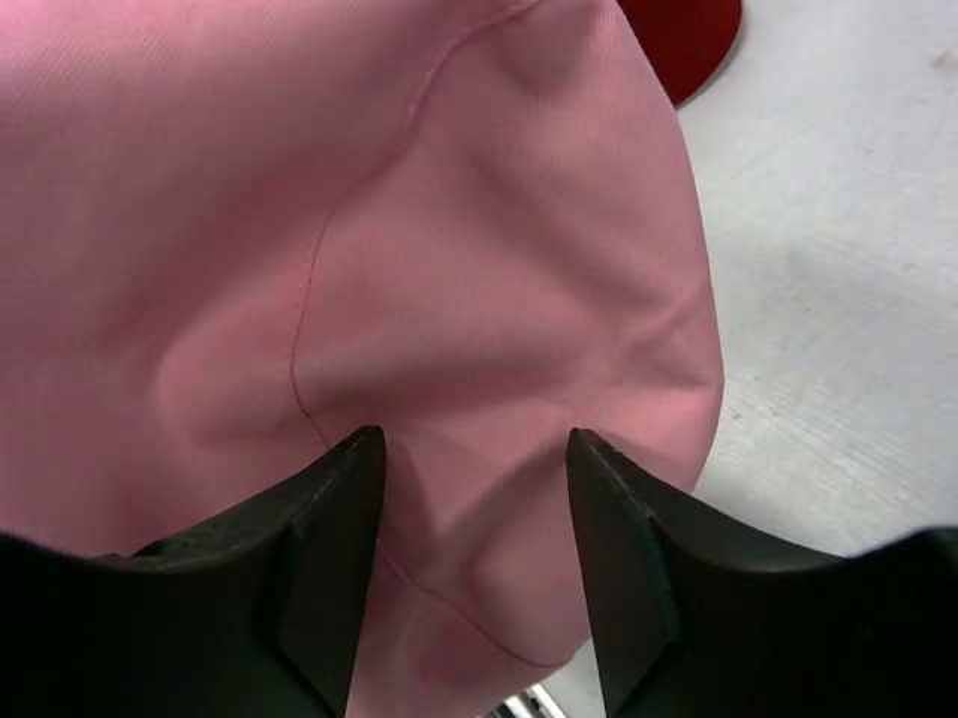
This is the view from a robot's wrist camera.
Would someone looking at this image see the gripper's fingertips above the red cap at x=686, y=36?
no
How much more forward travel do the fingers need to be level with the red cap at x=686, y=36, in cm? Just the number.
34.7
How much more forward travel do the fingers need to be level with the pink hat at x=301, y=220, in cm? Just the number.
2.7
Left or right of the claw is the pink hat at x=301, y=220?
left
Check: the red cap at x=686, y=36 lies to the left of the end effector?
no
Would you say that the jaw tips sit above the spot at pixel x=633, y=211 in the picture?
no
